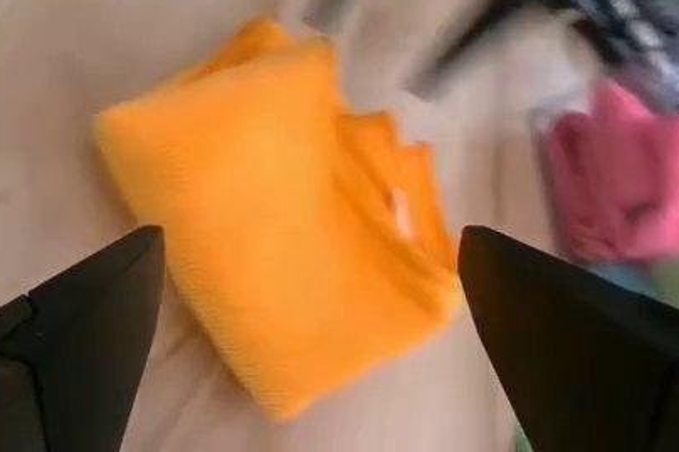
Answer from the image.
The orange towel seen at <276, 180> has a depth from the camera of 18.1 cm.
Seen from the wrist camera, the orange towel seen at <276, 180> is offset from the fingertips by 0.8 cm left.
The pink towel seen at <652, 205> lies to the gripper's right.
The axial distance from the jaws to the pink towel seen at <652, 205> is 18.7 cm.
